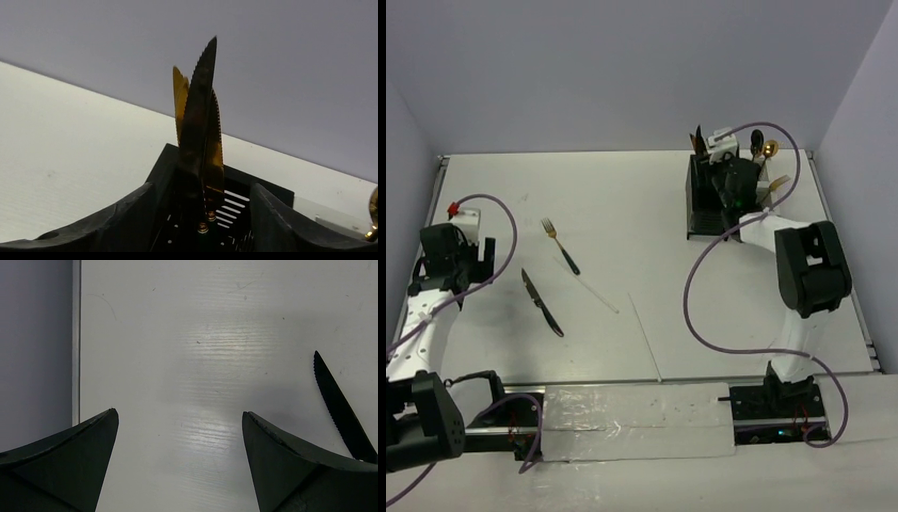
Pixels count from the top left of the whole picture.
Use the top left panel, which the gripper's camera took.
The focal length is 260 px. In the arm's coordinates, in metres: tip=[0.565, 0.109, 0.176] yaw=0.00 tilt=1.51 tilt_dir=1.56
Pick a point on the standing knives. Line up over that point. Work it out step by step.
Standing knives: at (200, 132)
Spot straight below the gripper: (188, 231)
Error right in the picture ≈ -0.003 m
Error up in the picture ≈ 0.038 m
Picture right, in the arm's axes = (cos(yaw), sin(yaw)) = (cos(0.00), sin(0.00)) = (1.000, 0.000)
Picture up, in the arm's axes = (-sin(yaw), cos(yaw)) = (0.000, 1.000)
Move = error right · picture right + error up · picture up = -0.003 · (1.000, 0.000) + 0.038 · (0.000, 1.000) = (-0.003, 0.038) m
Goal = tip + move = (0.565, 0.109) + (-0.003, 0.038) = (0.562, 0.147) m
Length of the move = √((-0.003)² + 0.038²) = 0.038 m
Lined up already (within 0.02 m)? 0.038 ≥ 0.02, so no
